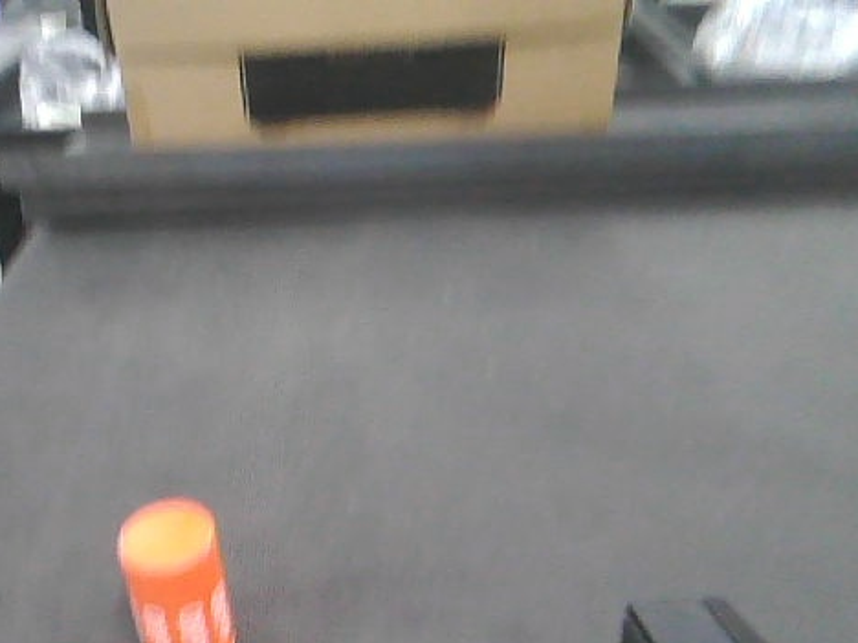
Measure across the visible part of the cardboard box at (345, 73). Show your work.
Actual span ≈ 46.1 cm
Endpoints: (125, 73), (615, 73)
Span in pixels = 615 − 125 = 490 px
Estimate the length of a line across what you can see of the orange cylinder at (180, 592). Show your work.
Actual span ≈ 4.5 cm
Endpoints: (130, 602), (224, 584)
Span in pixels = √((224 − 130)² + (602 − 584)²) = 96 px
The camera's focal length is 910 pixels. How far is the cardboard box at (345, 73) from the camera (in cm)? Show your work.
Depth = focal length × actual span / span in pixels = 910 × 46.1 / 490 = 85.6 cm
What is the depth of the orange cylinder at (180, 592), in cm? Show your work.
Depth = focal length × actual span / span in pixels = 910 × 4.5 / 96 = 42.7 cm
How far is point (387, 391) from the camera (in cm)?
65.2
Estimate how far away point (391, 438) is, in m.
0.606
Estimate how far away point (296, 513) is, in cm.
55.2
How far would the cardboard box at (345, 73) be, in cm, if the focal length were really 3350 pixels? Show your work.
Depth = focal length × actual span / span in pixels = 3350 × 46.1 / 490 = 315.2 cm
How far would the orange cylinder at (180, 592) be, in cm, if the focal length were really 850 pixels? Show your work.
Depth = focal length × actual span / span in pixels = 850 × 4.5 / 96 = 39.8 cm
